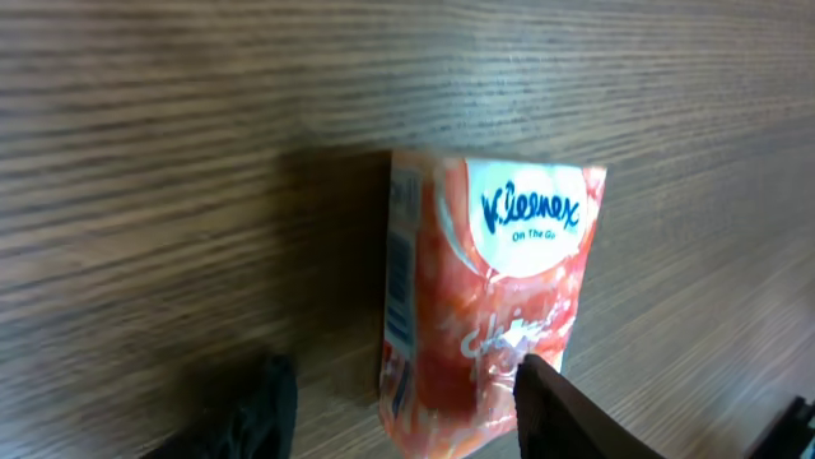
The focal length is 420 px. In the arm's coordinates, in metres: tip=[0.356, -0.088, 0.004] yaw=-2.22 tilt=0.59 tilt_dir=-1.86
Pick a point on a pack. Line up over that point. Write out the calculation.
Pack: pixel (490, 320)
Where the gripper would land: (404, 377)
Gap right in the image ≈ 0.017 m
Gap up in the image ≈ 0.014 m
Image right, in the arm's axes = (cos(yaw), sin(yaw)) = (cos(-2.22), sin(-2.22)) = (-0.605, -0.797)
Image up, in the arm's axes = (-sin(yaw), cos(yaw)) = (0.797, -0.605)
Move = gap right × image right + gap up × image up = 0.017 × (-0.605, -0.797) + 0.014 × (0.797, -0.605) = (0.001, -0.022) m
Goal = tip + move = (0.356, -0.088) + (0.001, -0.022) = (0.357, -0.110) m
Length of the move = √(0.001² + (-0.022)²) = 0.022 m
Lined up before the move (within 0.02 m)? 0.022 ≥ 0.02, so no
